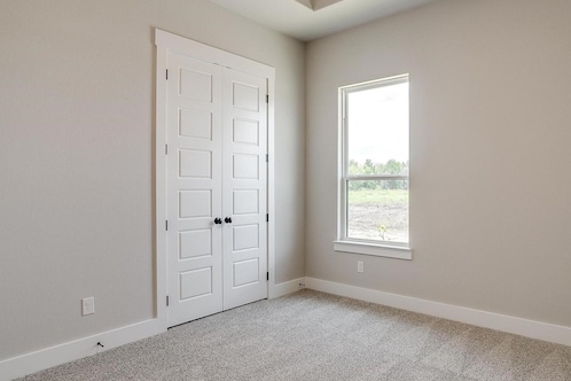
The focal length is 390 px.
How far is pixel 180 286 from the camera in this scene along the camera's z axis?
3.44 meters

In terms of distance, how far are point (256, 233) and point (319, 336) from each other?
4.45 feet

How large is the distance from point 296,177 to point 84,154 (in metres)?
2.31

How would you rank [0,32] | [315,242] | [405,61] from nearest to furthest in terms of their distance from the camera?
[0,32] < [405,61] < [315,242]

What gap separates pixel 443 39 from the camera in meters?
3.47

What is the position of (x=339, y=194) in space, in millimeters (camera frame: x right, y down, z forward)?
(614, 46, 4332)

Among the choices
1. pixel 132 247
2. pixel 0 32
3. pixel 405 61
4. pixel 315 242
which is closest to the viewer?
pixel 0 32

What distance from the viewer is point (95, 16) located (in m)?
2.91

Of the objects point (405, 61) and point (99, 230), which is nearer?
point (99, 230)

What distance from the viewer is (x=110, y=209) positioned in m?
2.99

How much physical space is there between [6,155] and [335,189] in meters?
2.94

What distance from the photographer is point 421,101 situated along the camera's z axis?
3623 millimetres

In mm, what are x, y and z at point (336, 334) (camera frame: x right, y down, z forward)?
(420, 1175, 3158)

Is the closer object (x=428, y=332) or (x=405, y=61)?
(x=428, y=332)

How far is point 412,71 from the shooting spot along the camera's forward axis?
12.1ft

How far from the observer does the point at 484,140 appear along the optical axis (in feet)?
10.7

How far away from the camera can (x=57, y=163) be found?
107 inches

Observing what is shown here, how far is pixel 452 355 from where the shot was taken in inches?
107

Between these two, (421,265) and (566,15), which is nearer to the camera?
(566,15)

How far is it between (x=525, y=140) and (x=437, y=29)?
1287 mm

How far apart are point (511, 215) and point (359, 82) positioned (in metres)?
1.97

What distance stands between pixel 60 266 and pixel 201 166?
1362mm

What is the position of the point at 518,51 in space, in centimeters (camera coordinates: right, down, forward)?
(188, -112, 306)
